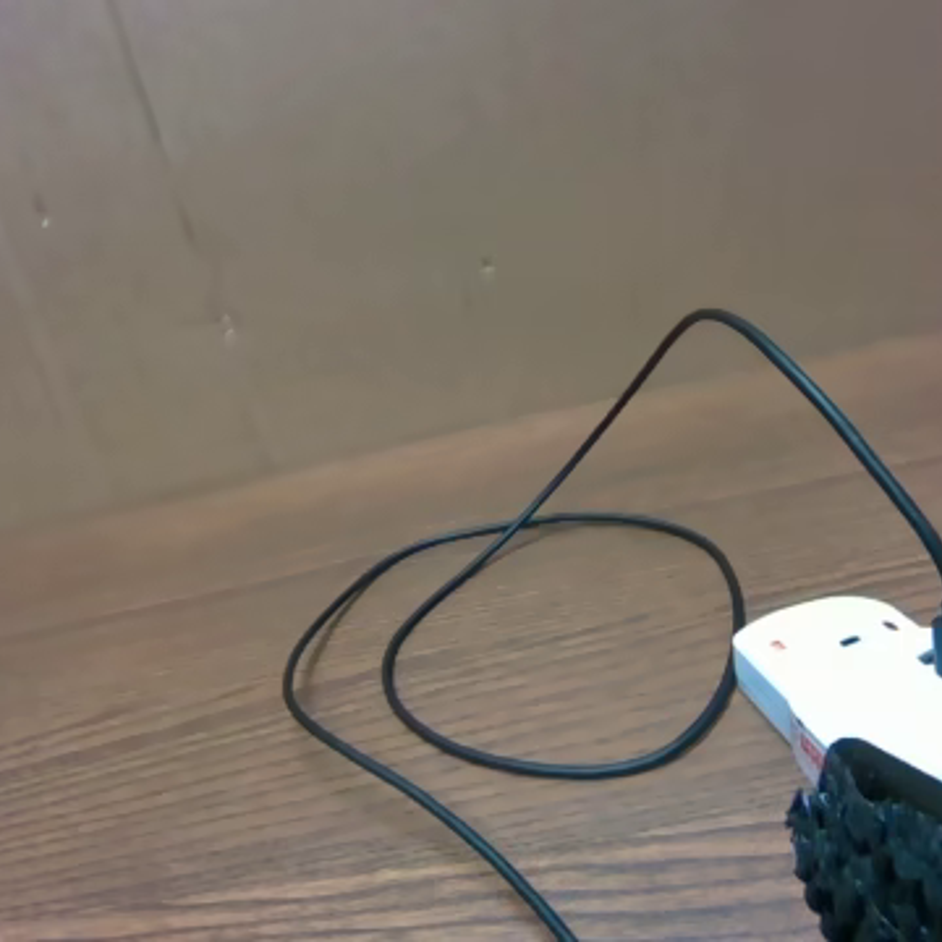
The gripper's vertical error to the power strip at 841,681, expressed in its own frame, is 9.7cm down.
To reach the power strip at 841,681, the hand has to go right.
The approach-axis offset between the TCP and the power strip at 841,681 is 13.9cm.
